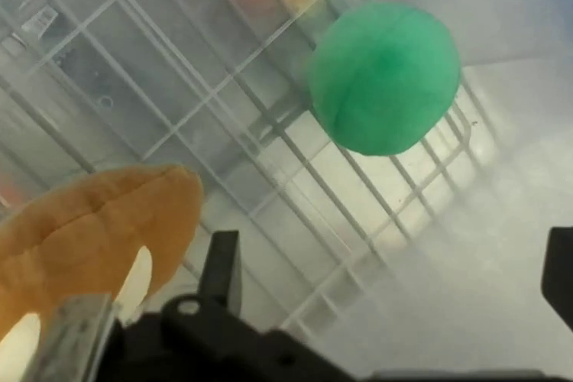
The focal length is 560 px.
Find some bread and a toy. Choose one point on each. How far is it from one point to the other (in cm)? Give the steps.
Bread: at (36, 281), depth ≈ 21.5 cm
Toy: at (386, 79), depth ≈ 22.6 cm
Offset in the image plane ≈ 15.8 cm
Depth offset = 22.6 - 21.5 = 1.1 cm
Distance = √(offset in the image plane² + depth offset²) = √(15.8² + 1.1²) = 15.8 cm
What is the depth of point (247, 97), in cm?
27.8
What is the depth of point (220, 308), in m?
0.115
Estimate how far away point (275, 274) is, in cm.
31.0
